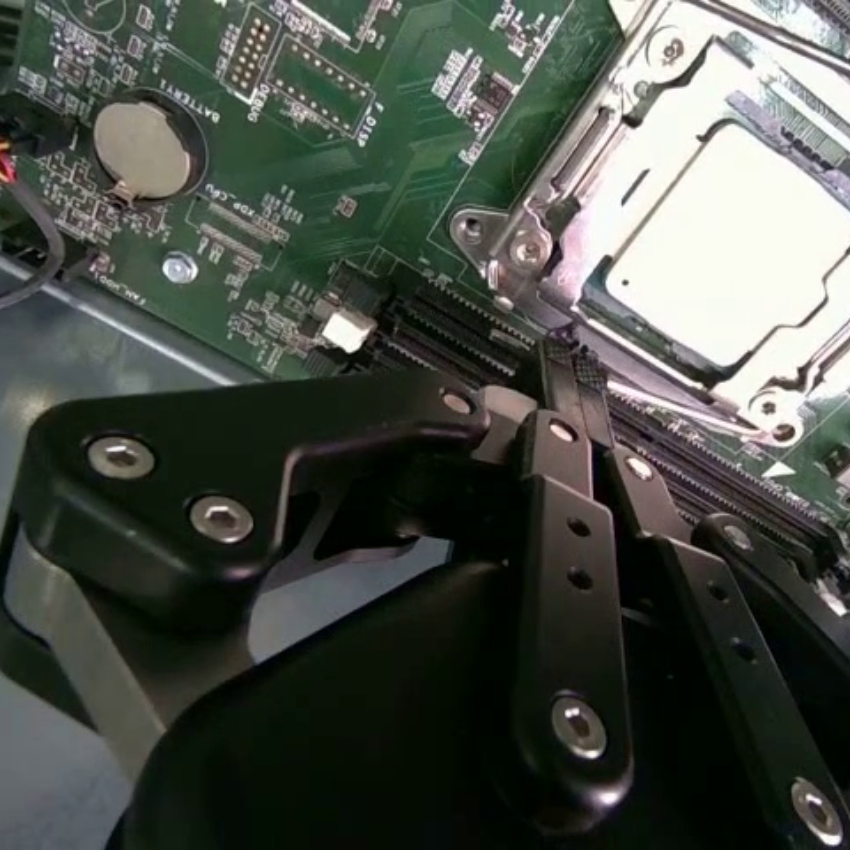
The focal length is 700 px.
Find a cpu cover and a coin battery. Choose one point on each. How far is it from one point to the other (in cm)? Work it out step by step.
Cpu cover: pixel (595, 158), depth ≈ 13.9 cm
Coin battery: pixel (146, 147), depth ≈ 14.3 cm
Offset across the image ≈ 9.2 cm
Depth offset = 14.3 − 13.9 = 0.4 cm
Straight-line distance = √(offset across the image² + depth offset²) = √(9.2² + 0.4²) = 9.2 cm
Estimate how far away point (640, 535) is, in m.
0.105
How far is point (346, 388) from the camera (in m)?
0.101
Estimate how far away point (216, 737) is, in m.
0.056
